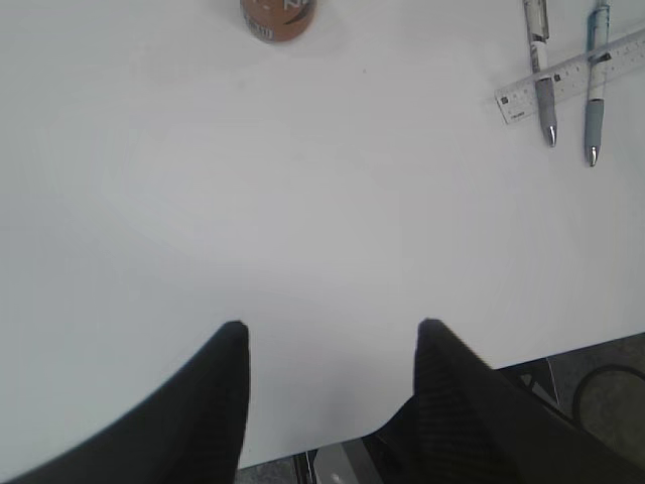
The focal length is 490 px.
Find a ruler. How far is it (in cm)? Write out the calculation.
Location: (516, 100)
Edges: (568, 59), (581, 92)
Apparent size = √((581 − 568)² + (92 − 59)²) = 35 px
Actual size ≈ 3.0 cm
Depth = focal length × actual size ÷ apparent size = 490 × 3.0 ÷ 35 = 42.0 cm
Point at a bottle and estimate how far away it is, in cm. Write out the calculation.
Location: (276, 20)
Edges: (246, 21), (310, 21)
Apparent size = 310 − 246 = 64 px
Actual size ≈ 4.8 cm
Depth = focal length × actual size ÷ apparent size = 490 × 4.8 ÷ 64 = 36.8 cm
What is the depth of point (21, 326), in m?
0.36
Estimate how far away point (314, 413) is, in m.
0.38
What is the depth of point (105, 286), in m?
0.37
